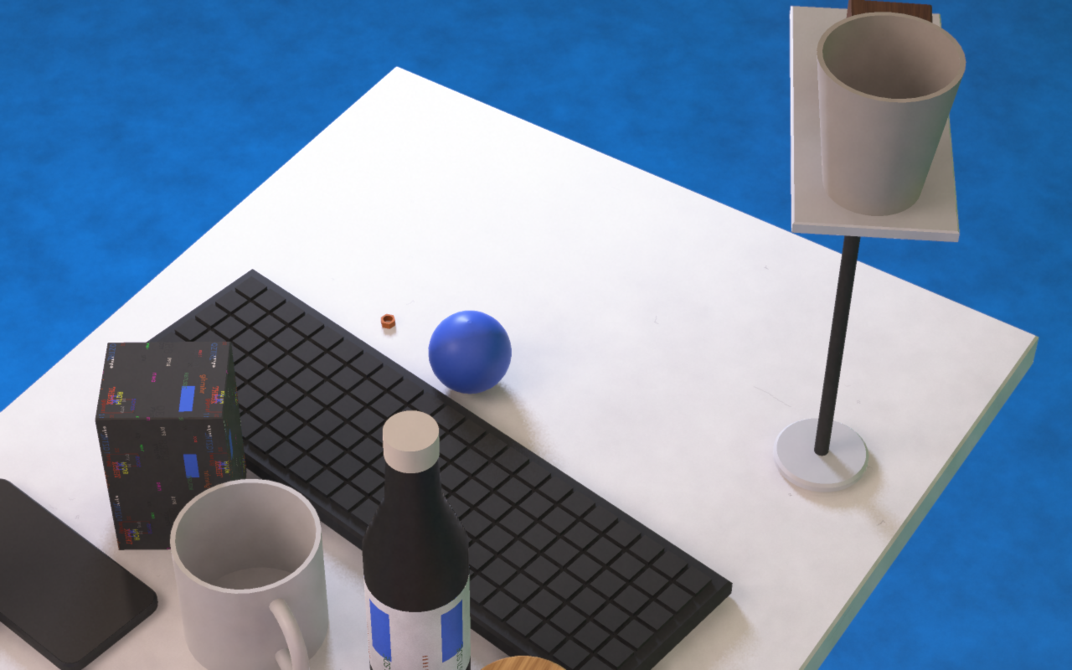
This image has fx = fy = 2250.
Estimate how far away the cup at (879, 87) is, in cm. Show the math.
Physical span: about 10.9 cm
Opposite edges: (838, 204), (906, 14)
Span in the image = sqrt((906 - 838)^2 + (204 - 14)^2) = 202 px
Depth = focal length * physical span / span in the image = 2250 * 10.9 / 202 = 121.4 cm
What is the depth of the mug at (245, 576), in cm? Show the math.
Physical span: about 8.7 cm
Opposite edges: (177, 583), (324, 570)
Span in the image = sqrt((324 - 177)^2 + (583 - 570)^2) = 148 px
Depth = focal length * physical span / span in the image = 2250 * 8.7 / 148 = 132.3 cm
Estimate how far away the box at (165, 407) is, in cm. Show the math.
Physical span: about 10.9 cm
Opposite edges: (158, 342), (178, 513)
Span in the image = sqrt((178 - 158)^2 + (513 - 342)^2) = 172 px
Depth = focal length * physical span / span in the image = 2250 * 10.9 / 172 = 142.6 cm
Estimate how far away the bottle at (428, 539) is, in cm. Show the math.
Physical span: about 5.9 cm
Opposite edges: (361, 541), (467, 539)
Span in the image = sqrt((467 - 361)^2 + (541 - 539)^2) = 106 px
Depth = focal length * physical span / span in the image = 2250 * 5.9 / 106 = 125.2 cm
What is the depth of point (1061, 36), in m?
2.991
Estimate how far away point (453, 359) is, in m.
1.503
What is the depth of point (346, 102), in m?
2.875
